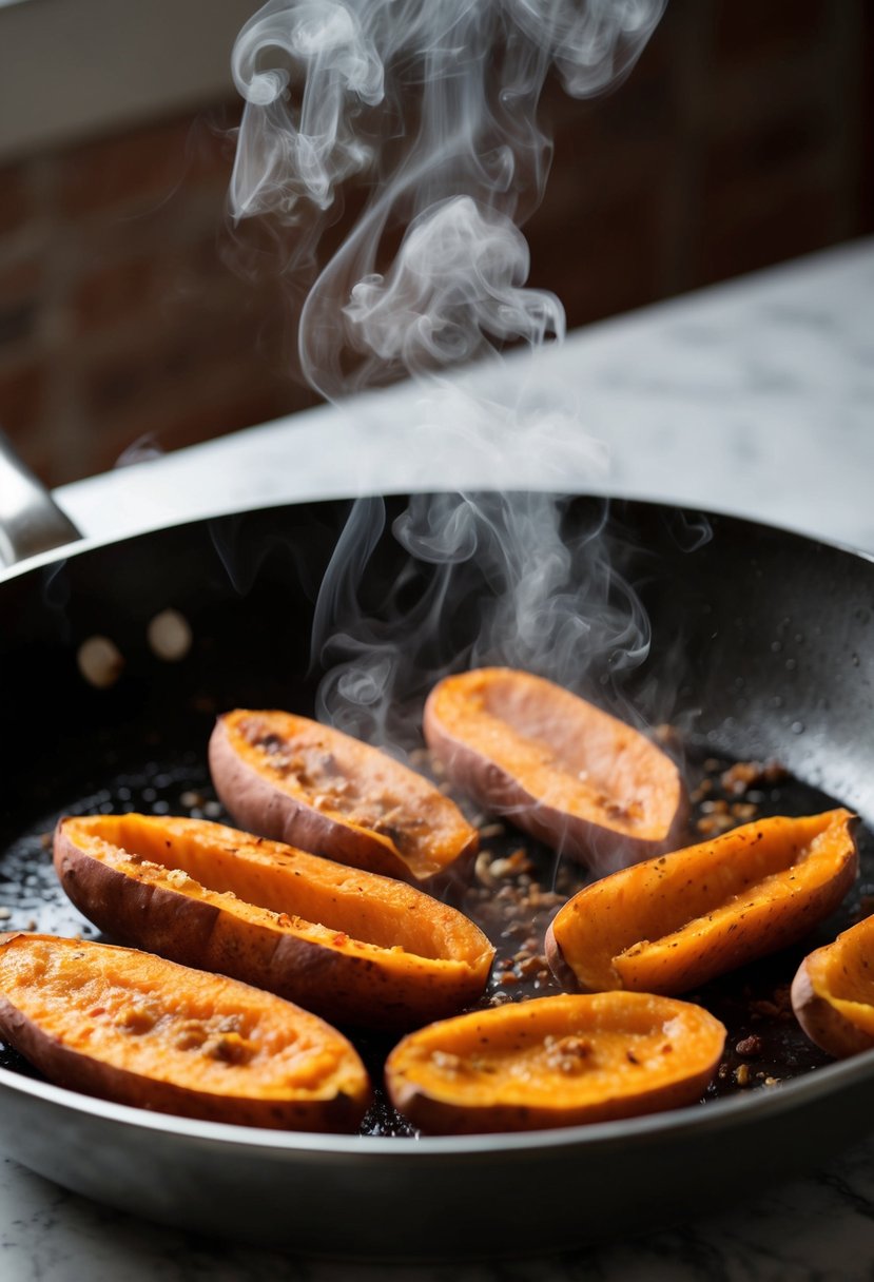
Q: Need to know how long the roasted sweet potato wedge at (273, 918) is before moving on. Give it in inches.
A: 4.5 in
